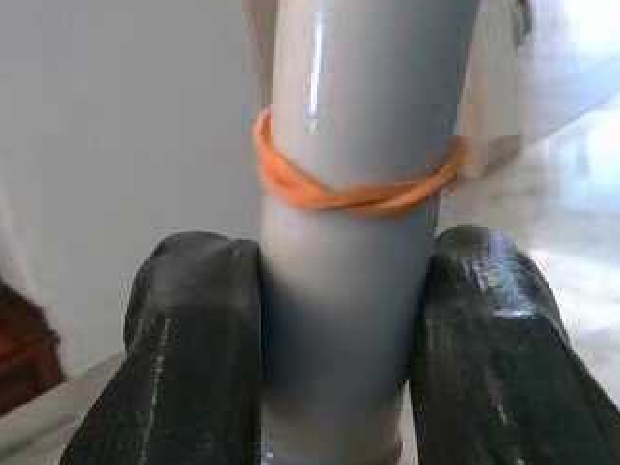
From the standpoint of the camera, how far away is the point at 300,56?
76 mm

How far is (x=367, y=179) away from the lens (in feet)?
0.273

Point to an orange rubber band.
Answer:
[327, 198]

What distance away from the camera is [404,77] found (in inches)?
3.09

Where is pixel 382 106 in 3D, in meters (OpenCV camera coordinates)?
(0.007, -0.013, 0.080)

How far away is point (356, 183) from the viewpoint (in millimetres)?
83

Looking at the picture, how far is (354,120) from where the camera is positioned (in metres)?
0.079

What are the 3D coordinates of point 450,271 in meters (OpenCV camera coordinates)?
(0.017, 0.005, 0.093)

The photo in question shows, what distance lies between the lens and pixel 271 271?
86 mm

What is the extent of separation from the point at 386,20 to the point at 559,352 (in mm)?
36

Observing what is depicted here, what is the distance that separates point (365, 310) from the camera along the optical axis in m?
0.084

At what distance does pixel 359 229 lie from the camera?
0.274 ft

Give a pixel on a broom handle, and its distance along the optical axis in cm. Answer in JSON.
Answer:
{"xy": [354, 114], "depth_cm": 7.9}
